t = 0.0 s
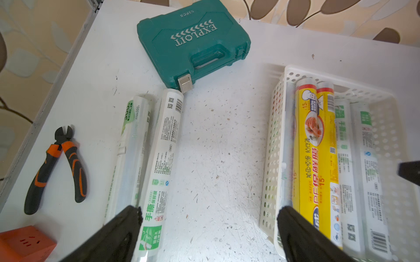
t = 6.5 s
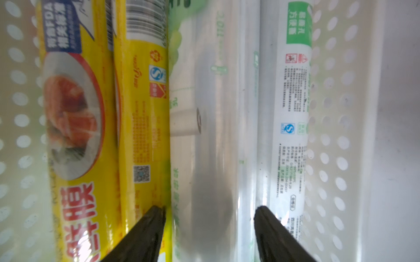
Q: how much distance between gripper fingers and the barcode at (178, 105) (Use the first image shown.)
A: 0.253 metres
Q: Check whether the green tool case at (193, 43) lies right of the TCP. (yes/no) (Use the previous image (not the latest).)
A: no
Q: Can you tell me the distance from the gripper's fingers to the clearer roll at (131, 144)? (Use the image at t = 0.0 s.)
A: 0.239 metres
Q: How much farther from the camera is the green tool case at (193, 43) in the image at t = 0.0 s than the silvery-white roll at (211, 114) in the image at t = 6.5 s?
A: 0.269 metres
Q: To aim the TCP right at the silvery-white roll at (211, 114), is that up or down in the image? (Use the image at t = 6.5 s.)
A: up
